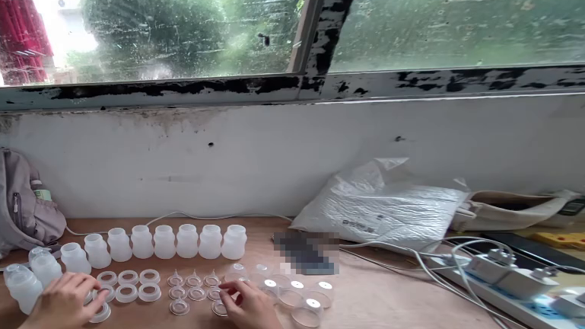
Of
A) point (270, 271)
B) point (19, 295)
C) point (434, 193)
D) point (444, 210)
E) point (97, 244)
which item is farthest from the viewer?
point (434, 193)

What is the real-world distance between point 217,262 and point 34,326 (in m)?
0.386

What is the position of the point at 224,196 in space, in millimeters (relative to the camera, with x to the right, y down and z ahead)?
(-166, 111, 715)

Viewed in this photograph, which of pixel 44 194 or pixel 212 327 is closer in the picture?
pixel 212 327

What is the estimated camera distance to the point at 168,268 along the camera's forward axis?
1.431ft

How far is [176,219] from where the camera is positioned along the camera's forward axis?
0.641 meters

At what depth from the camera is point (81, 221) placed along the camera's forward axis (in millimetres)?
564

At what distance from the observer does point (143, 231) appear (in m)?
0.444

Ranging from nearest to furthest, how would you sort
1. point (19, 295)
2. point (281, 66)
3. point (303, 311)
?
point (19, 295), point (303, 311), point (281, 66)

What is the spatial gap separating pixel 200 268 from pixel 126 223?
34.3cm

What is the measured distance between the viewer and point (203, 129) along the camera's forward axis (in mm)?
624

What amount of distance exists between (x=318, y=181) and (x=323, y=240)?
0.218m

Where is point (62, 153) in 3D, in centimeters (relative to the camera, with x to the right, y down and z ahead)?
(-55.8, -7.0, 48.2)

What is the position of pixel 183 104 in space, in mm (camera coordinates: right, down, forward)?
(-252, -215, 625)

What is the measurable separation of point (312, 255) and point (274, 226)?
15.9cm

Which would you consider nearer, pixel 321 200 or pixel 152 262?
pixel 152 262

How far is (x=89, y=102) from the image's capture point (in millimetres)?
517

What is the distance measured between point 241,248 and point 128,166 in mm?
409

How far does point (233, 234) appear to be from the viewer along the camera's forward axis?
51.2 cm

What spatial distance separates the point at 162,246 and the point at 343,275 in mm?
382

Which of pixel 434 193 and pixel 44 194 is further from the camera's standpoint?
pixel 434 193

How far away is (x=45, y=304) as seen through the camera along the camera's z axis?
0.594 ft

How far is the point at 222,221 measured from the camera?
73.5cm
